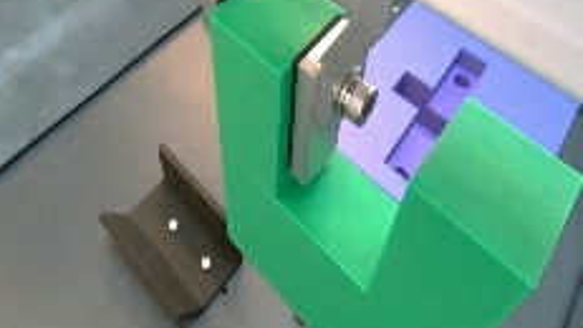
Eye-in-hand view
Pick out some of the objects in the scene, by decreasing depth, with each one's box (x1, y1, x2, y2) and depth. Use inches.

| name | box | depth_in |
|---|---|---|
| purple block | [338, 3, 578, 202] | 18.3 |
| black plastic bracket | [98, 144, 242, 320] | 16.4 |

